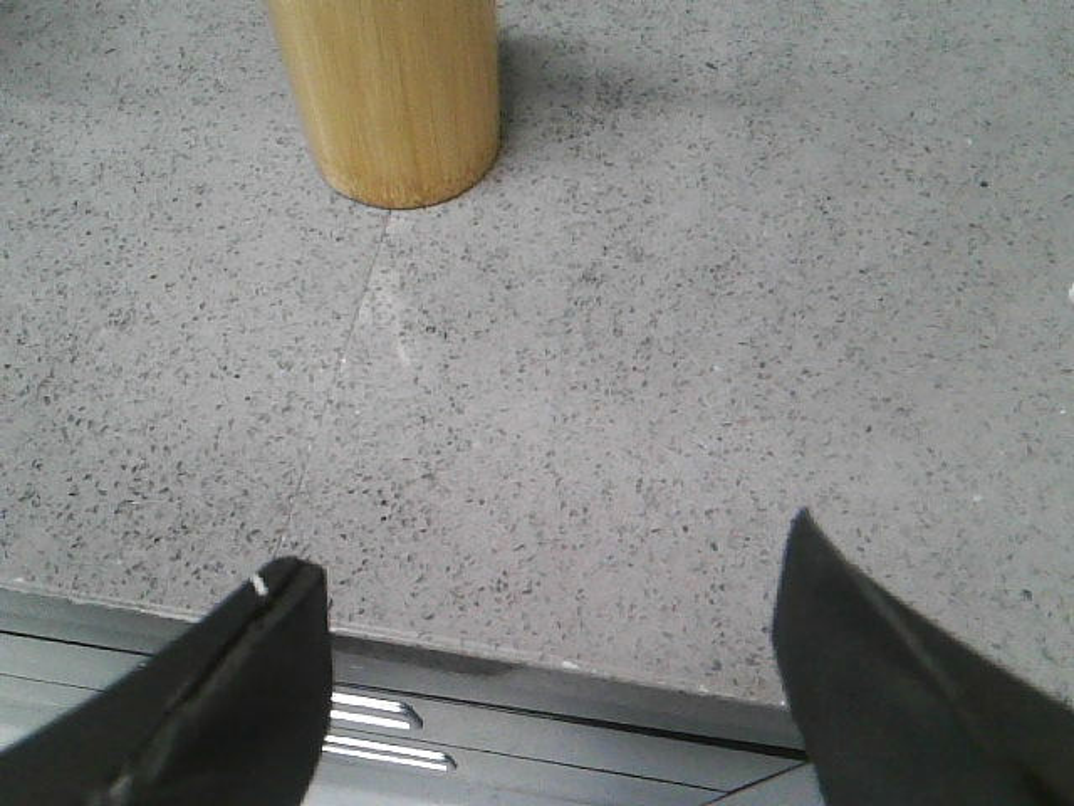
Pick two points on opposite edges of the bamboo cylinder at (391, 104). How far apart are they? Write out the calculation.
Actual size ~ 7.5 cm
Opposite edges: (297, 104), (497, 104)
Size in the image = 497 - 297 = 200 px
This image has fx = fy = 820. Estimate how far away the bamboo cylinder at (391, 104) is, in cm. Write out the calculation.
Distance from the camera = focal length * actual size / size in the image = 820 * 7.5 / 200 = 30.8 cm
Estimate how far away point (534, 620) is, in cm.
25.1
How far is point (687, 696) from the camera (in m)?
0.242
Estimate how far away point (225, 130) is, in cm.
36.0
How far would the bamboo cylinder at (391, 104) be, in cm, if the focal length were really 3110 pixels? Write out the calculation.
Distance from the camera = focal length * actual size / size in the image = 3110 * 7.5 / 200 = 116.6 cm
